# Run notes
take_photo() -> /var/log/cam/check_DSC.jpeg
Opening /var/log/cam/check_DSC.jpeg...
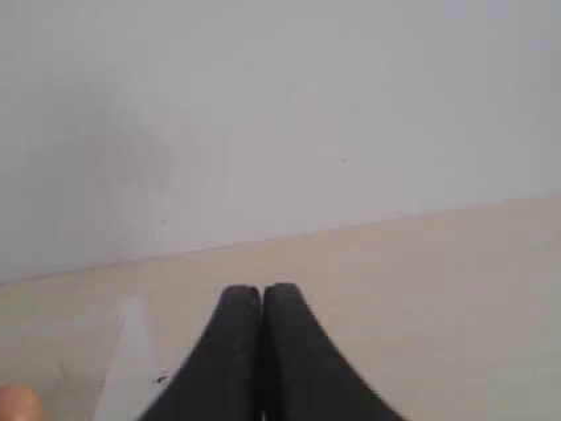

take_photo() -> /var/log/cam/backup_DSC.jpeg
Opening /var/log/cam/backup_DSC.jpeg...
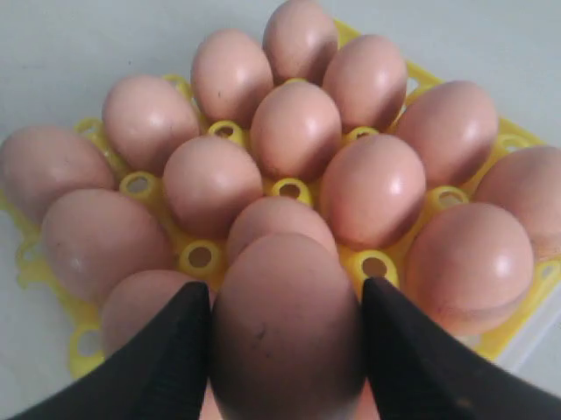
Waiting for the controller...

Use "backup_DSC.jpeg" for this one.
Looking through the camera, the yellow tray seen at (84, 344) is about 16 centimetres away.
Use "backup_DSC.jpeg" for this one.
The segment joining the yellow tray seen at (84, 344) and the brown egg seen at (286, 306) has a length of 10 centimetres.
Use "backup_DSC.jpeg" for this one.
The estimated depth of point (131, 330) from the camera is 13 centimetres.
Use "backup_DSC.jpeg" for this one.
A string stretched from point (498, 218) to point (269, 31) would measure 15 centimetres.
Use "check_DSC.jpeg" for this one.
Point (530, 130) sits 70 centimetres from the camera.
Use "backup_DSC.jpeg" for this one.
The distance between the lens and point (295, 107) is 18 centimetres.
